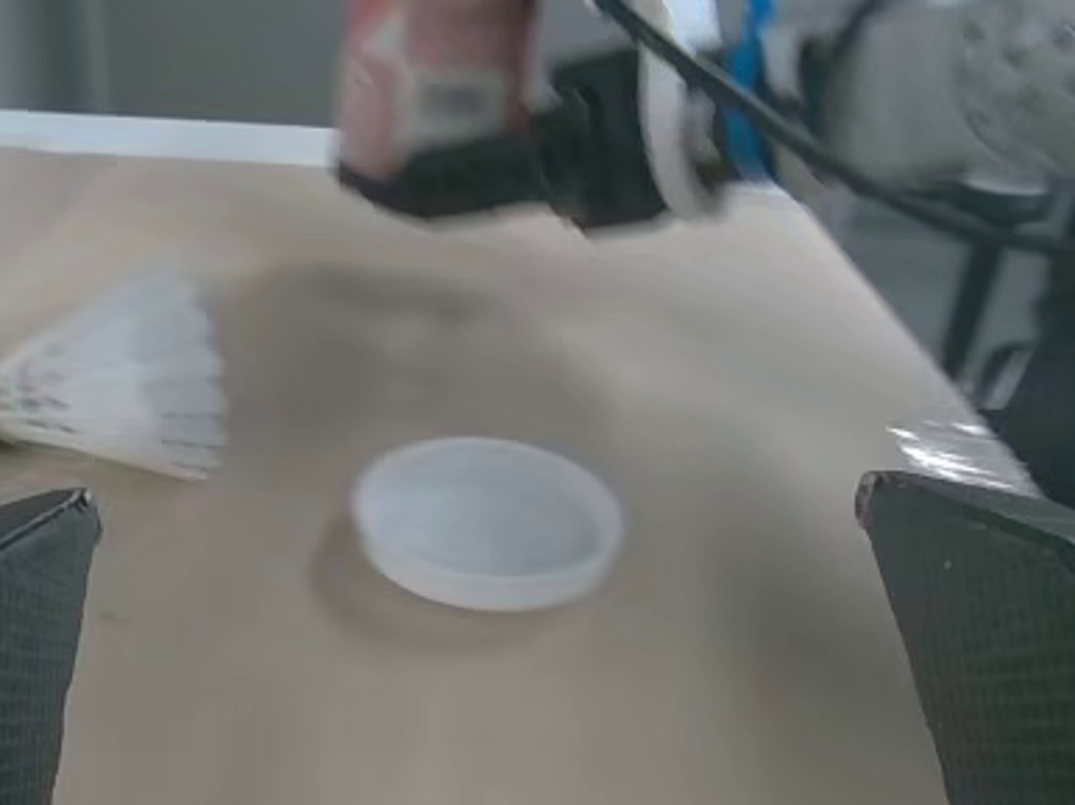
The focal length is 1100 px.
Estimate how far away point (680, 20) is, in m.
0.34
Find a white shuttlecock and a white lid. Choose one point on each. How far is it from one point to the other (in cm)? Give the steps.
White shuttlecock: at (121, 385), depth ≈ 30.1 cm
White lid: at (480, 525), depth ≈ 30.4 cm
Offset across the image ≈ 10.6 cm
Depth offset = 30.4 − 30.1 = 0.3 cm
Distance = √(offset across the image² + depth offset²) = √(10.6² + 0.3²) = 10.6 cm
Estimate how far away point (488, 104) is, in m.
0.38
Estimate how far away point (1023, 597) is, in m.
0.08
